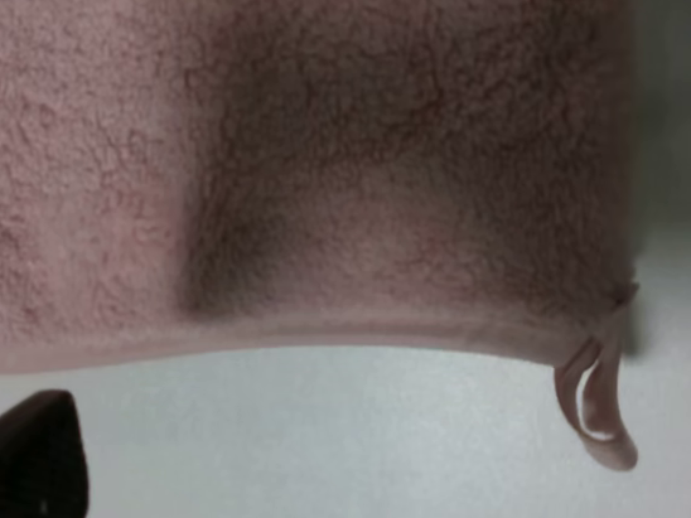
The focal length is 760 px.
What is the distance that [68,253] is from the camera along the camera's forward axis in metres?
0.15

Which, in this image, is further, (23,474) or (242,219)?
(242,219)

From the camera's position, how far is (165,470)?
0.540 feet

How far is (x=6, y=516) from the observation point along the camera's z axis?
10.3 cm

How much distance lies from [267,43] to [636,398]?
8.9 centimetres

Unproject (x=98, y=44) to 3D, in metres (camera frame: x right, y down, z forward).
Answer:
(-0.045, -0.039, 0.142)

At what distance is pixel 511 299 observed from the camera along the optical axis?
0.13 metres

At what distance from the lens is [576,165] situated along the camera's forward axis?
0.398 ft

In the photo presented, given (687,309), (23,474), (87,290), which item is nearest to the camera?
(23,474)

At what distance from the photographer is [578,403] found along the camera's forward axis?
0.13m

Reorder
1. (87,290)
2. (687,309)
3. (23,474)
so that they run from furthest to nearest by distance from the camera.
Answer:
(87,290) → (687,309) → (23,474)

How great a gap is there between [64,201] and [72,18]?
0.112 ft

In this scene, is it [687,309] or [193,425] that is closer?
[687,309]

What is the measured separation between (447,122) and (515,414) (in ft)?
0.18

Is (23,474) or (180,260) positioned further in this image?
(180,260)

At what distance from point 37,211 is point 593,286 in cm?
10.6

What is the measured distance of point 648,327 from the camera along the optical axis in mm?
131

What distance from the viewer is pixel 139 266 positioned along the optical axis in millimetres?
150

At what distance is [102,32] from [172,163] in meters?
0.03

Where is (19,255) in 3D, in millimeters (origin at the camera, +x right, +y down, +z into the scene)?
(-66, -1, 158)

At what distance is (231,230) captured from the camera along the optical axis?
14.0 centimetres

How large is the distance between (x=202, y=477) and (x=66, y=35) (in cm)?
9.2

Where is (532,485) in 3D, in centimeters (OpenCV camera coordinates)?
(3.5, 4.3, 14.5)
